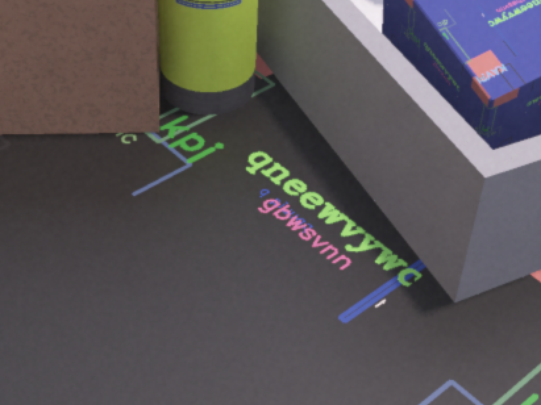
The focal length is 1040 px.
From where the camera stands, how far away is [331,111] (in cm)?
51.7

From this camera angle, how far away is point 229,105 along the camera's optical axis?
1.782ft

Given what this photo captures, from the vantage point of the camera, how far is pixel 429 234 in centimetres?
45.9

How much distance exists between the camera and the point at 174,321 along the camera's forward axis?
443mm

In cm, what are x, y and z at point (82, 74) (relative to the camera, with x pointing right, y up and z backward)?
(-9.0, 6.2, -50.2)

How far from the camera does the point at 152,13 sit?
1.579 ft

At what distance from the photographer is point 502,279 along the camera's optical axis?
462 mm

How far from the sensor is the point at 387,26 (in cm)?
53.2

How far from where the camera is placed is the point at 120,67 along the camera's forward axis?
50.1cm

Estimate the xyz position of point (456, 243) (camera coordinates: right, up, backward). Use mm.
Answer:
(79, -18, -440)

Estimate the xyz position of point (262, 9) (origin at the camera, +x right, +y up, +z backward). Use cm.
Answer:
(-0.4, 10.4, -56.1)

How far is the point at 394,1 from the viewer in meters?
0.508
